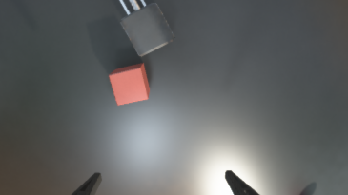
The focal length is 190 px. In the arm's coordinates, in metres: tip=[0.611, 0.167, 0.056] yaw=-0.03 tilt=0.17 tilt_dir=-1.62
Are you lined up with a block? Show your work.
Block: at (130, 84)
Spot straight below the gripper: (162, 131)
Error right in the picture ≈ -0.023 m
Error up in the picture ≈ 0.055 m
Picture right, in the arm's axes = (cos(yaw), sin(yaw)) = (cos(-0.03), sin(-0.03)) = (1.000, -0.030)
Picture up, in the arm's axes = (-sin(yaw), cos(yaw)) = (0.030, 1.000)
Move = error right × picture right + error up × picture up = -0.023 × (1.000, -0.030) + 0.055 × (0.030, 1.000) = (-0.021, 0.056) m
New position = tip + move = (0.611, 0.167) + (-0.021, 0.056) = (0.590, 0.223) m
Distance to move = √((-0.021)² + 0.056²) = 0.060 m
Lined up (within 0.02 m)? 0.060 ≥ 0.02, so no
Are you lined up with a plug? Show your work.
Plug: at (145, 26)
Spot straight below the gripper: (162, 131)
Error right in the picture ≈ -0.009 m
Error up in the picture ≈ 0.097 m
Picture right, in the arm's axes = (cos(yaw), sin(yaw)) = (cos(-0.03), sin(-0.03)) = (1.000, -0.030)
Picture up, in the arm's axes = (-sin(yaw), cos(yaw)) = (0.030, 1.000)
Move = error right × picture right + error up × picture up = -0.009 × (1.000, -0.030) + 0.097 × (0.030, 1.000) = (-0.006, 0.097) m
New position = tip + move = (0.611, 0.167) + (-0.006, 0.097) = (0.605, 0.264) m
Distance to move = √((-0.006)² + 0.097²) = 0.097 m
Lined up (within 0.02 m)? 0.097 ≥ 0.02, so no
